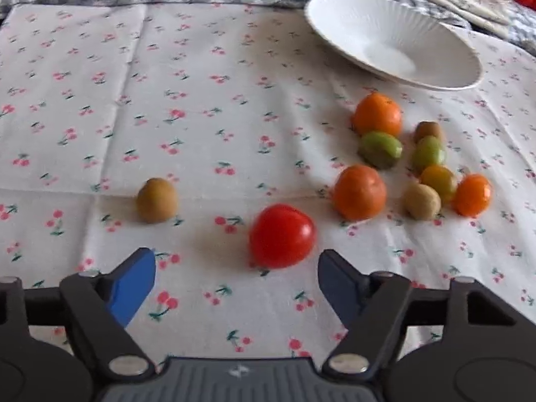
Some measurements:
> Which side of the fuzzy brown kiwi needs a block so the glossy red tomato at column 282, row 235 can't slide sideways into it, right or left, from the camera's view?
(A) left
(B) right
B
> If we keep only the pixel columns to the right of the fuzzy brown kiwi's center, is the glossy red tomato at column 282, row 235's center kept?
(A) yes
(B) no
A
